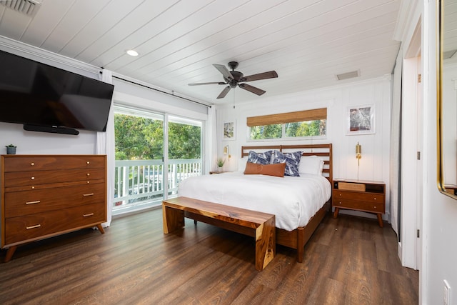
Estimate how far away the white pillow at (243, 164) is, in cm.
436.7
